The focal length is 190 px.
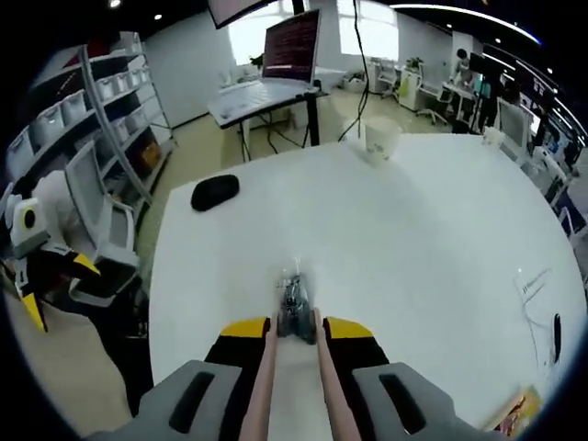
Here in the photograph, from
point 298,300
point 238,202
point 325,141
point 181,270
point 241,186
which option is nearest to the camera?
point 298,300

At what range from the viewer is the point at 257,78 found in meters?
1.519

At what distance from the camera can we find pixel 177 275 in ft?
0.827

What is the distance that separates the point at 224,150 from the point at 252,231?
7.232 ft

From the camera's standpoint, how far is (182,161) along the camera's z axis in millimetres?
2156

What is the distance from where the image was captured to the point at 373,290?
0.696ft

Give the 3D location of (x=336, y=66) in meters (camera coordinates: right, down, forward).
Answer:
(0.905, -3.701, 3.283)

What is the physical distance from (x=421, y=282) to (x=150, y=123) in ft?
10.199

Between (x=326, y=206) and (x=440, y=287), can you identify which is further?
(x=326, y=206)

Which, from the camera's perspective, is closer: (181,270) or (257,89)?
(181,270)

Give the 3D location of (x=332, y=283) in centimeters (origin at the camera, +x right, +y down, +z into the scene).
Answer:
(4.2, 6.7, 22.5)

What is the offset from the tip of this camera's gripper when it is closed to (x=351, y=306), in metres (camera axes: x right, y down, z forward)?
(0.050, 0.035, 0.077)

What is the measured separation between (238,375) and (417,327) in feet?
0.696

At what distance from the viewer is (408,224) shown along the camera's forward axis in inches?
10.36

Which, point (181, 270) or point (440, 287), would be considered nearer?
point (440, 287)

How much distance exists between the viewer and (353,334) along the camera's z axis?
0.082 m

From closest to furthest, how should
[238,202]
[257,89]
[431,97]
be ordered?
[238,202] < [257,89] < [431,97]

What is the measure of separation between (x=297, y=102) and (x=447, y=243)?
17.51 inches

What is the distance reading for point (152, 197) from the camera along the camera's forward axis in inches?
65.44

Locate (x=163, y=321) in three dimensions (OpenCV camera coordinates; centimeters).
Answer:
(-19.0, 13.4, 20.7)

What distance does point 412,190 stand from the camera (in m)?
0.307

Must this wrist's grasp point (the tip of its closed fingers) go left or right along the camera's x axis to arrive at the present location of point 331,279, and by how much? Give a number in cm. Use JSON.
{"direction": "right", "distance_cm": 3.0}

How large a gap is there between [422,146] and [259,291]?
506 mm

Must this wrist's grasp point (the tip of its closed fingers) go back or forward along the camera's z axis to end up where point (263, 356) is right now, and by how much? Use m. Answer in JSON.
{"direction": "back", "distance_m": 0.063}

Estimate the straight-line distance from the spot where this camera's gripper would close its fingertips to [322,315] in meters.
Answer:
0.088

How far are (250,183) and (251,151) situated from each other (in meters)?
1.841

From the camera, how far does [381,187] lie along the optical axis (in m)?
0.317
